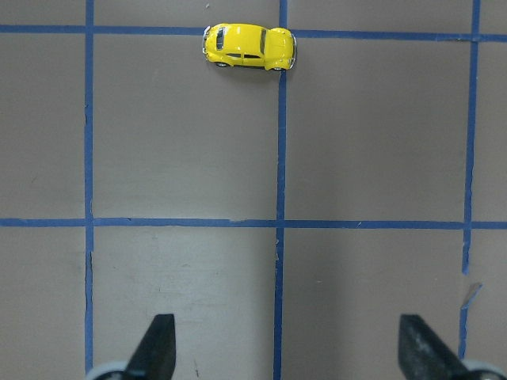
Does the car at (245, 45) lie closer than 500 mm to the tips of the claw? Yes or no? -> Yes
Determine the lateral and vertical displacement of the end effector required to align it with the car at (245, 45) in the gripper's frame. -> Left: 24 mm and up: 197 mm
